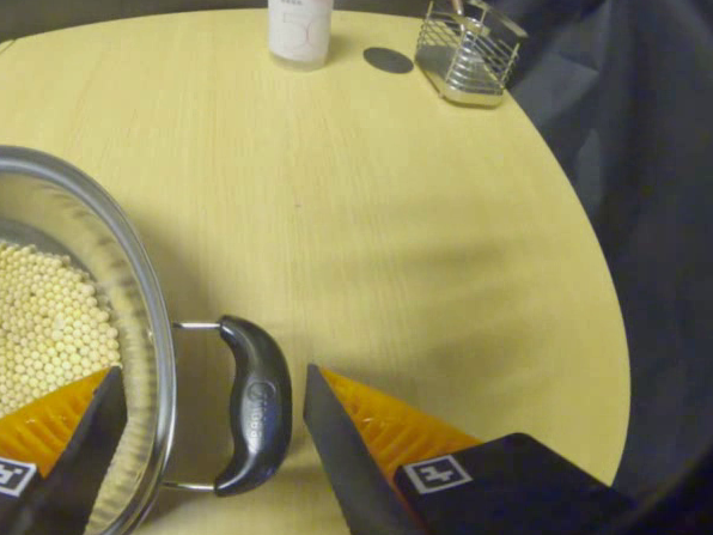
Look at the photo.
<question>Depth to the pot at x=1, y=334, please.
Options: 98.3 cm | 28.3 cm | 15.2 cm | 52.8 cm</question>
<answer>15.2 cm</answer>
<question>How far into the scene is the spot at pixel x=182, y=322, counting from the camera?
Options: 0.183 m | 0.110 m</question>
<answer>0.183 m</answer>
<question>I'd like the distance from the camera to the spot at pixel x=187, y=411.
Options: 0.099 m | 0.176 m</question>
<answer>0.176 m</answer>
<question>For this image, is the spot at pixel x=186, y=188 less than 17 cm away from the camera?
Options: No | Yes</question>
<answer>No</answer>
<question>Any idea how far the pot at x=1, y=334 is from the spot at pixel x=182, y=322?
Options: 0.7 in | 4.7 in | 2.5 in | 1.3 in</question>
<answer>4.7 in</answer>
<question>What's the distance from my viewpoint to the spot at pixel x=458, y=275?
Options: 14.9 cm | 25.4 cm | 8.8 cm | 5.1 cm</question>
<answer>25.4 cm</answer>
